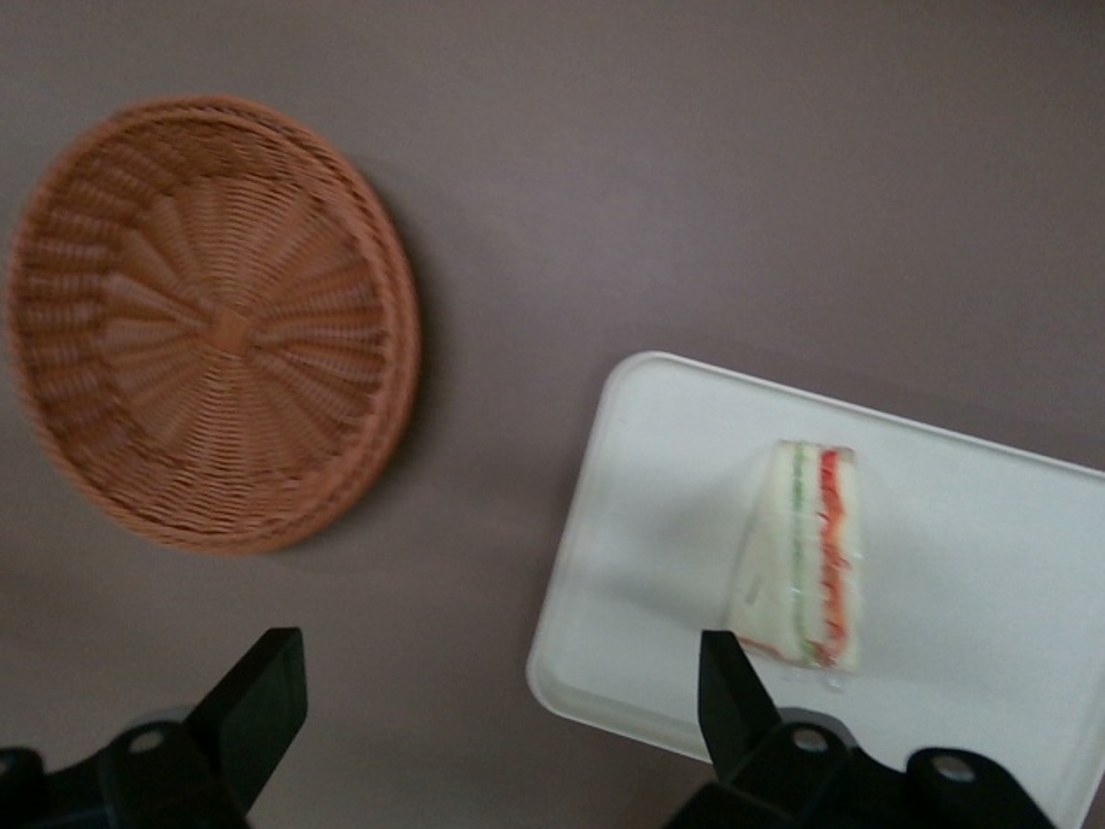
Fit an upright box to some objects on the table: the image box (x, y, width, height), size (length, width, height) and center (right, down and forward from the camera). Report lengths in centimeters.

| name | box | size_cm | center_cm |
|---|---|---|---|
| brown wicker basket | [9, 97, 411, 456] | [28.2, 27.8, 5.9] | [-22.1, -5.3, 45.6] |

